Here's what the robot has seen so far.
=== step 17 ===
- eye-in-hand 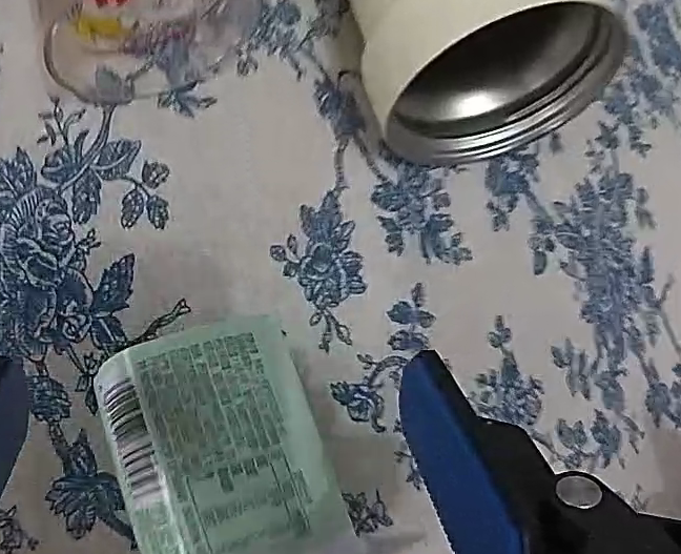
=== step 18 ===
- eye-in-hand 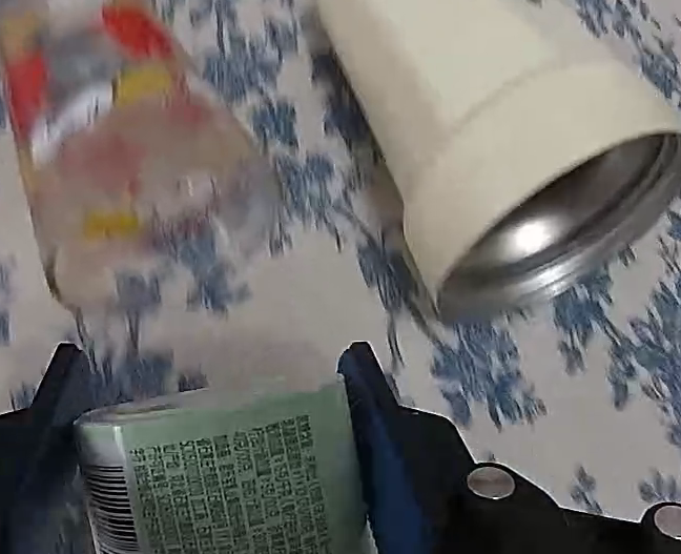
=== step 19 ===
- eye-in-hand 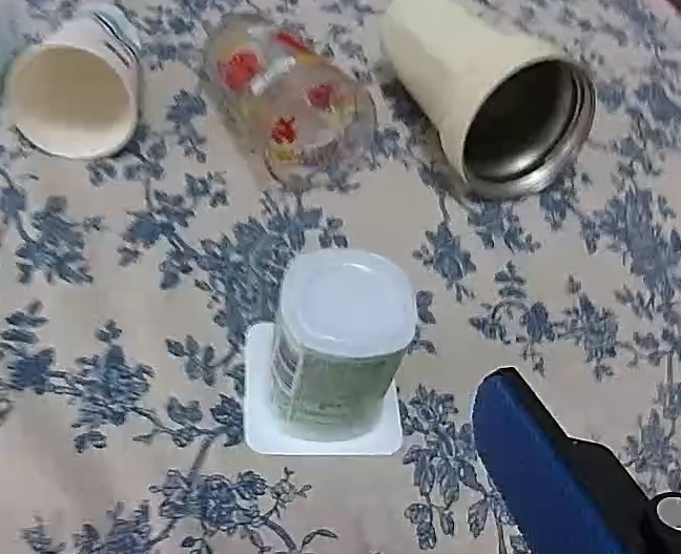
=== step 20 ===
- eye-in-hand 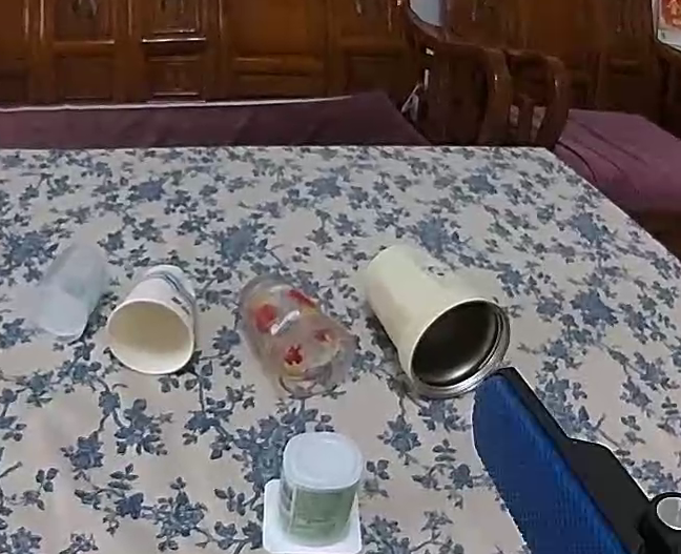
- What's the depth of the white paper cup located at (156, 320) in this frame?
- 49.5 cm
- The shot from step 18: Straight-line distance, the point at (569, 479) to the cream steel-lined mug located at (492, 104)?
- 12.5 cm
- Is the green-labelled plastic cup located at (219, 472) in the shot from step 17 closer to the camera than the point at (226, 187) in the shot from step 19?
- yep
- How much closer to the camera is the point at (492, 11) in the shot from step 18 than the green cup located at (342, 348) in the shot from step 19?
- 4.0 cm
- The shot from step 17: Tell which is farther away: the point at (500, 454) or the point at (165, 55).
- the point at (165, 55)
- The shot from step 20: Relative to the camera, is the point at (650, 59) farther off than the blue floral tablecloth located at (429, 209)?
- yep
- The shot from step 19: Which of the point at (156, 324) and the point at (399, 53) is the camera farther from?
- the point at (399, 53)
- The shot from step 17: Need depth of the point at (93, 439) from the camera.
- 16.3 cm
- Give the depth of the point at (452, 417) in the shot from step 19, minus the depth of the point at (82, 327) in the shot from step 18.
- 8.9 cm
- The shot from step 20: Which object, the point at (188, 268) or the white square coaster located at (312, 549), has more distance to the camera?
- the point at (188, 268)
